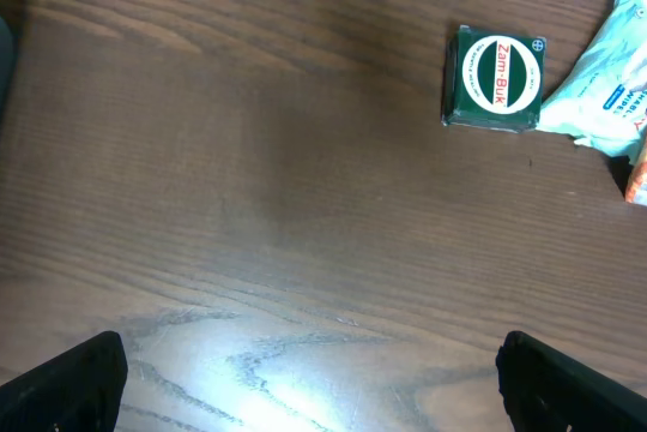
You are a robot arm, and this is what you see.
The teal wipes pack seen at x=634, y=58 — how far ahead of the fingertips along the approach axis, in cm? Digits only. -> 21.3
How should the jaws travel relative to themselves to get to the box seen at x=493, y=77, in cm? Digits only. Count left and down and forward as positive. -> [-12.5, -4.1, 20.6]
Quick one: lateral offset from the jaws to the teal wipes pack seen at x=634, y=58, in cm? Digits only. Use signs: + is left. -> -22.2
